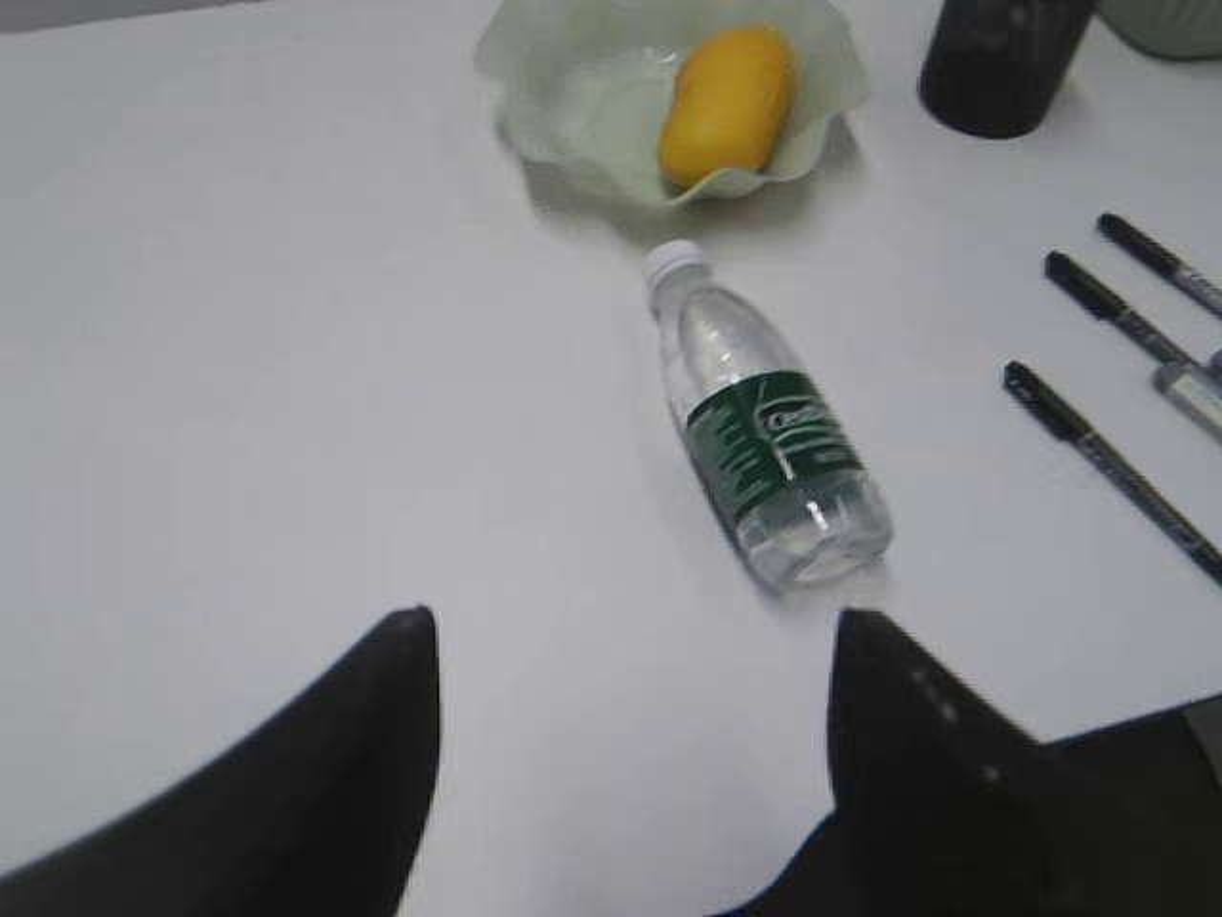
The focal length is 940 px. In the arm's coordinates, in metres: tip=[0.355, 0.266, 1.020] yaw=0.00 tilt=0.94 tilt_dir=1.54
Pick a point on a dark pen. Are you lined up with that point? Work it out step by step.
Dark pen: pixel (1062, 421)
Where the gripper would land if lowered vertically: (587, 899)
Error right in the image ≈ 0.216 m
Error up in the image ≈ 0.202 m
Image right, in the arm's axes = (cos(yaw), sin(yaw)) = (cos(0.00), sin(0.00)) = (1.000, 0.000)
Image up, in the arm's axes = (-sin(yaw), cos(yaw)) = (0.000, 1.000)
Move = error right × image right + error up × image up = 0.216 × (1.000, 0.000) + 0.202 × (0.000, 1.000) = (0.216, 0.202) m
New position = tip + move = (0.355, 0.266) + (0.216, 0.202) = (0.571, 0.468) m
Length of the move = √(0.216² + 0.202²) = 0.296 m
Lined up (within 0.02 m)? 0.296 ≥ 0.02, so no
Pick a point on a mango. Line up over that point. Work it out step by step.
Mango: pixel (732, 104)
Where the gripper would land if lowered vertically: (587, 899)
Error right in the image ≈ 0.066 m
Error up in the image ≈ 0.368 m
Image right, in the arm's axes = (cos(yaw), sin(yaw)) = (cos(0.00), sin(0.00)) = (1.000, 0.000)
Image up, in the arm's axes = (-sin(yaw), cos(yaw)) = (0.000, 1.000)
Move = error right × image right + error up × image up = 0.066 × (1.000, 0.000) + 0.368 × (0.000, 1.000) = (0.066, 0.368) m
New position = tip + move = (0.355, 0.266) + (0.066, 0.368) = (0.421, 0.634) m
Length of the move = √(0.066² + 0.368²) = 0.374 m
Lined up already (within 0.02 m)? 0.374 ≥ 0.02, so no
